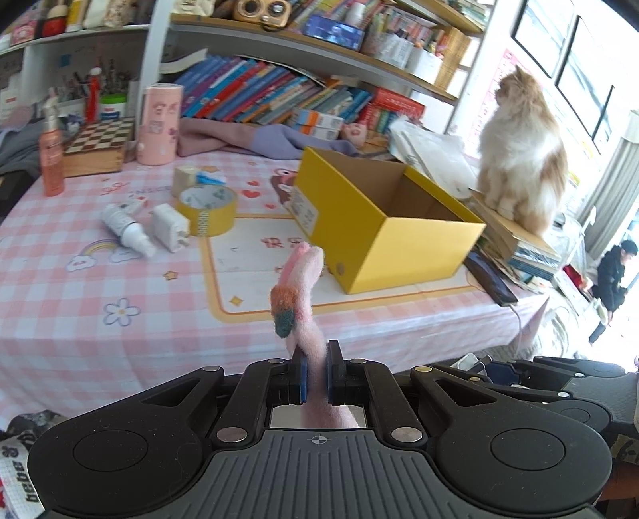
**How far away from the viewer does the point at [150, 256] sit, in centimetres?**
31.8

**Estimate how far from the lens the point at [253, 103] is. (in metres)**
0.715

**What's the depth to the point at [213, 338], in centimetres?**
27.2

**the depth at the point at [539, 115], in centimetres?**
42.3

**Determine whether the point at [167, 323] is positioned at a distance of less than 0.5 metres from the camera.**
yes

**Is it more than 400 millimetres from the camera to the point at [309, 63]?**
yes

